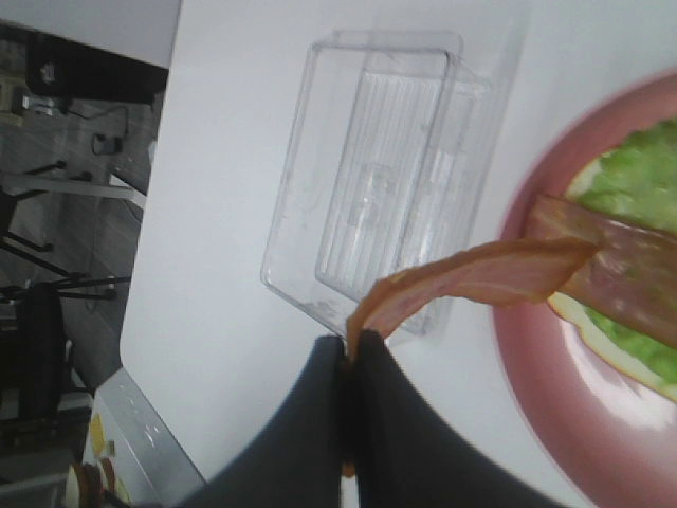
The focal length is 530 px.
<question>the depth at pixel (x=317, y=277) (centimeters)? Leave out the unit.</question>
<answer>43.9</answer>
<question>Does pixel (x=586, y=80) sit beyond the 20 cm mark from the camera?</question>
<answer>Yes.</answer>
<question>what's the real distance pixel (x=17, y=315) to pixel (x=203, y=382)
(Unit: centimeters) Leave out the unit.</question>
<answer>200.1</answer>
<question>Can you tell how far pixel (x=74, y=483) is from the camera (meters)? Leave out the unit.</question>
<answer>1.276</answer>
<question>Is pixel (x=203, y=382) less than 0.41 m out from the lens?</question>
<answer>No.</answer>
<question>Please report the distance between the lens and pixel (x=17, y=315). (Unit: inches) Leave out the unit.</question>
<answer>85.8</answer>
